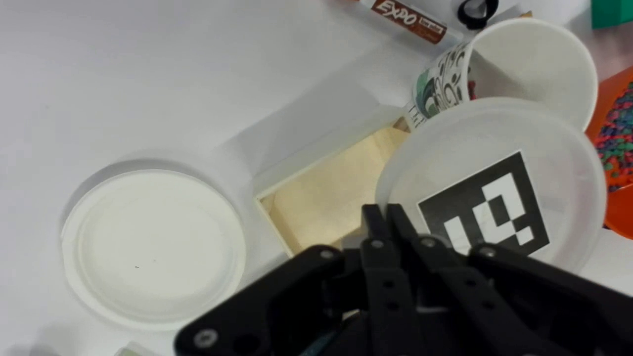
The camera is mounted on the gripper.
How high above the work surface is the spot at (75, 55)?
0.0 cm
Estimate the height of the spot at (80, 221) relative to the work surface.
1.5 cm
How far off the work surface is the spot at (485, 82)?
3.0 cm
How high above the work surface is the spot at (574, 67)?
10.6 cm
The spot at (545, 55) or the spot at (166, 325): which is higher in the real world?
the spot at (545, 55)
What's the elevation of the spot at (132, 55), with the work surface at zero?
0.0 cm
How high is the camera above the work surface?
32.1 cm
